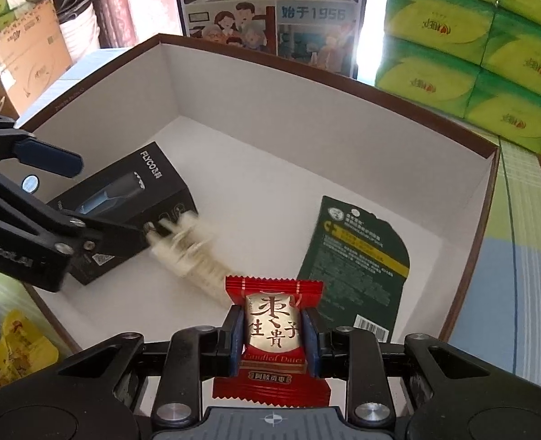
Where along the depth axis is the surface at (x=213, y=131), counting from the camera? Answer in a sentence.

The camera sees the surface at (x=213, y=131) at a depth of 0.360 meters.

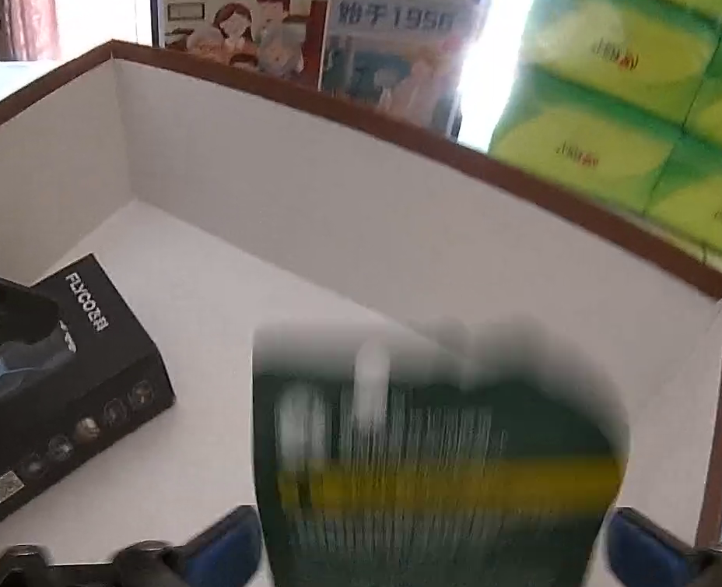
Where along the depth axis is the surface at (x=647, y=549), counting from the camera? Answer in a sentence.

The camera sees the surface at (x=647, y=549) at a depth of 0.093 meters.

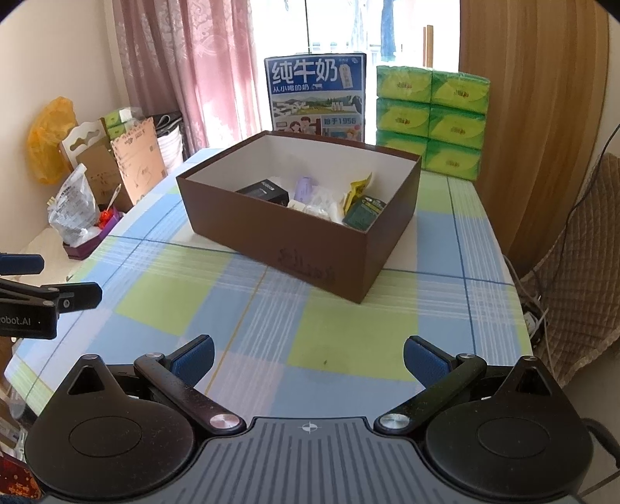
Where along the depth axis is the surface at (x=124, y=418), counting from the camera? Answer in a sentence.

The camera sees the surface at (x=124, y=418) at a depth of 0.050 meters.

